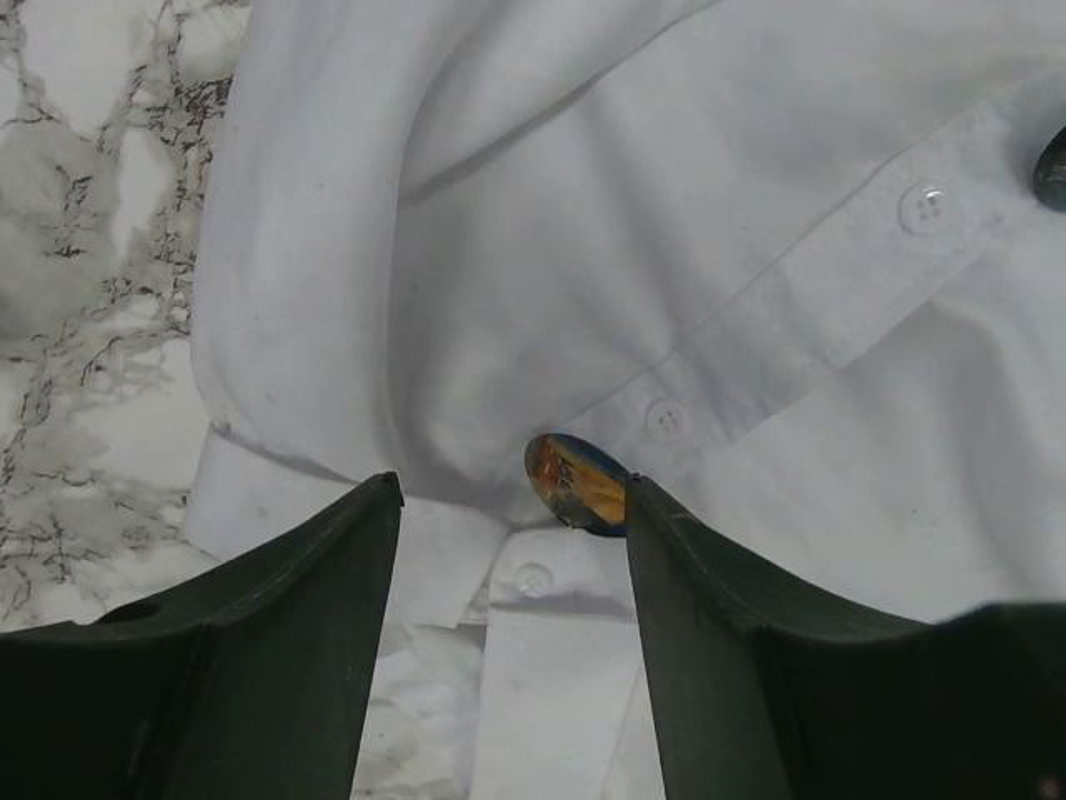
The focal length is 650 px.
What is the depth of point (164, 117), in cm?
18.4
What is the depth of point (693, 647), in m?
0.087
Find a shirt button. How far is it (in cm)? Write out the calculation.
Pixel: (668, 417)
Edges: (645, 420), (687, 420)
Apparent size = 687 − 645 = 42 px
Real size ≈ 1.1 cm
Depth = focal length × real size ÷ apparent size = 650 × 1.1 ÷ 42 = 17.0 cm
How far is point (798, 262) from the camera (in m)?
0.156
